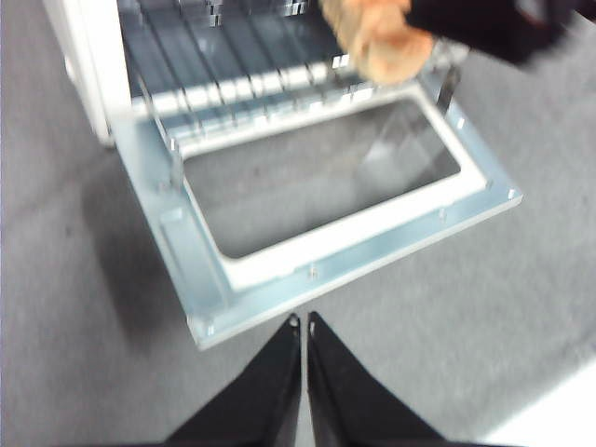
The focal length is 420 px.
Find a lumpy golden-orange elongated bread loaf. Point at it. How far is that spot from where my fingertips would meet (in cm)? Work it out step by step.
Where the fingertips would meet: at (308, 325), depth ≈ 12.3 cm
Lumpy golden-orange elongated bread loaf: at (387, 50), depth ≈ 29.8 cm
Forward = object depth - fingertip depth = 29.8 - 12.3 = 17.5 cm
Right of the fingertips ≈ 5.7 cm
Down from the fingertips ≈ -15.1 cm
Total distance = sqrt(forward^2 + right^2 + down^2) = sqrt(17.5^2 + 5.7^2 + (-15.1)^2) = 23.8 cm
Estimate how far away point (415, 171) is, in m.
0.405
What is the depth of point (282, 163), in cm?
36.9
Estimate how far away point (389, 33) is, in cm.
29.4
